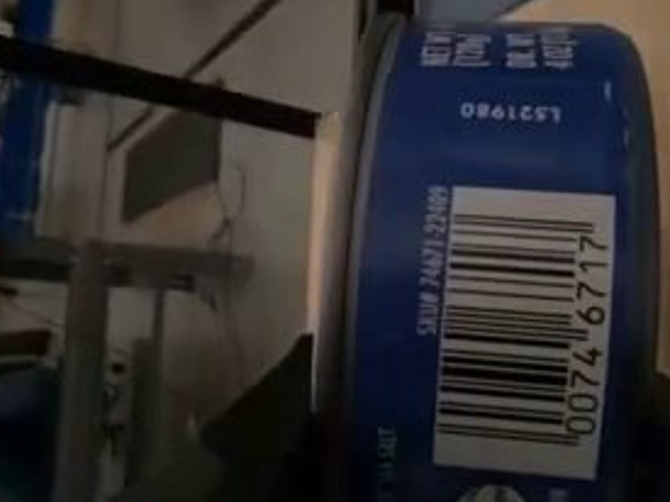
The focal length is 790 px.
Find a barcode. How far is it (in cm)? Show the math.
Location: (525, 322)
Edges: (516, 472), (533, 192)
Apparent span = √((533 − 516)² + (472 − 192)²) = 281 px
Actual span ≈ 2.8 cm
Distance = focal length × actual span ÷ apparent span = 790 × 2.8 ÷ 281 = 7.9 cm
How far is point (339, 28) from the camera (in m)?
2.25
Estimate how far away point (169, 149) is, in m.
3.30
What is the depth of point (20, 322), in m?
2.46
